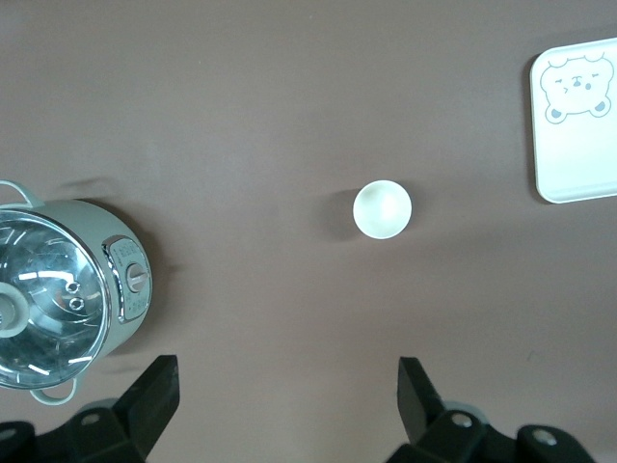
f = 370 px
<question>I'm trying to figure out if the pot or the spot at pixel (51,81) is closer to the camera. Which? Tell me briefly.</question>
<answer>Closer: the pot</answer>
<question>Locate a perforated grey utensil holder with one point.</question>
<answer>I don't see the perforated grey utensil holder anywhere in the frame.</answer>
